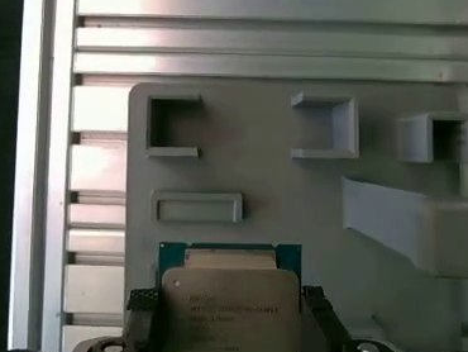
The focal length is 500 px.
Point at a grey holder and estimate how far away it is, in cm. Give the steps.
Location: (447, 237)
Endpoints: (414, 264), (425, 195)
Size in pixels = sqrt((425 - 414)^2 + (264 - 195)^2) = 70 px
Real size ≈ 2.7 cm
Distance = focal length * real size / size in pixels = 500 * 2.7 / 70 = 19.3 cm
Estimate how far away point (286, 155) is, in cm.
32.9
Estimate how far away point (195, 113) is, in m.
0.333
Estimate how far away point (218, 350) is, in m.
0.151
